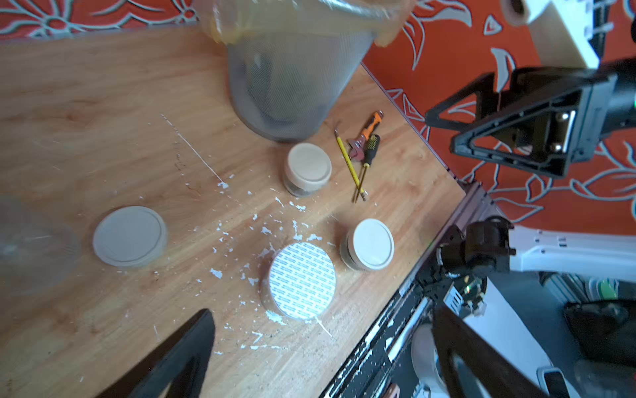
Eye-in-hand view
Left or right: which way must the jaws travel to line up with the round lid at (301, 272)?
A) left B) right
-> A) left
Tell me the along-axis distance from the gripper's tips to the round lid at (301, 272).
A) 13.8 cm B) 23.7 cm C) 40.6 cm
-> A) 13.8 cm
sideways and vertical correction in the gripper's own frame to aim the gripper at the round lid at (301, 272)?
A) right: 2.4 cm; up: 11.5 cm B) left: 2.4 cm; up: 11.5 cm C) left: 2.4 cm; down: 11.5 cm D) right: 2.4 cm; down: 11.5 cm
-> C) left: 2.4 cm; down: 11.5 cm
